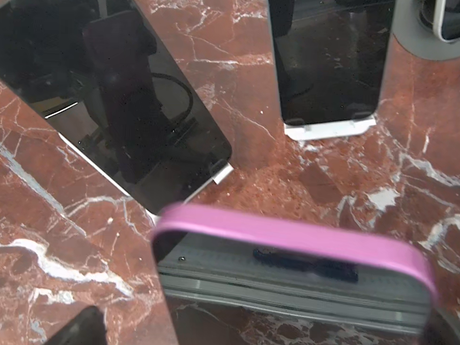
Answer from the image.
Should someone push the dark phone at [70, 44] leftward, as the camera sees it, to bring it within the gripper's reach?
no
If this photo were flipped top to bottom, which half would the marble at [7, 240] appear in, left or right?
left
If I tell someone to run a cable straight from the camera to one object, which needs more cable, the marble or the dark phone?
the marble
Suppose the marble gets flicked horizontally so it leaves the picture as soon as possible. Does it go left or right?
left
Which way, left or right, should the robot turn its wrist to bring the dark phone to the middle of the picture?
left
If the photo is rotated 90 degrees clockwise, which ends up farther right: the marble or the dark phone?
the dark phone
